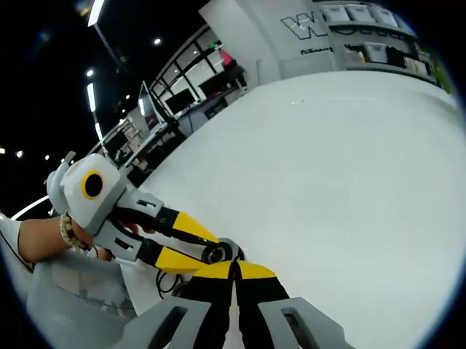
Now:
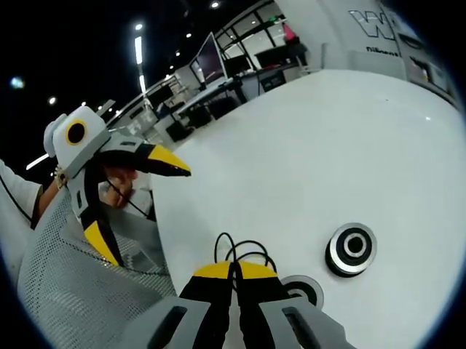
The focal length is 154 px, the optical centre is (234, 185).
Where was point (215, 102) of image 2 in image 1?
[167, 141]
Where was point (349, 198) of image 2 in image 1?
[234, 214]
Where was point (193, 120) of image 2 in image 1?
[149, 162]
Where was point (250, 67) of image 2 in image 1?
[194, 100]
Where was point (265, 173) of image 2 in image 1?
[180, 209]
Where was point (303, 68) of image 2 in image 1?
[242, 89]
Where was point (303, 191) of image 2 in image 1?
[201, 217]
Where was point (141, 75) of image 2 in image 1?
[96, 123]
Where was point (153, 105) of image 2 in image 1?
[111, 153]
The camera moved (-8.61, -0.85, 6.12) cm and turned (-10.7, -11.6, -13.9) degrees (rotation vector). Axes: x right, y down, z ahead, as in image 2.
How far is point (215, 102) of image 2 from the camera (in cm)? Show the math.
Same point in image 1: (167, 141)
Lens distortion: too large to triangulate
Depth by eye ≈ 248.7 cm
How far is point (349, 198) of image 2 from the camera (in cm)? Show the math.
Same point in image 1: (234, 214)
Lens distortion: too large to triangulate
Depth by eye ≈ 12.7 cm
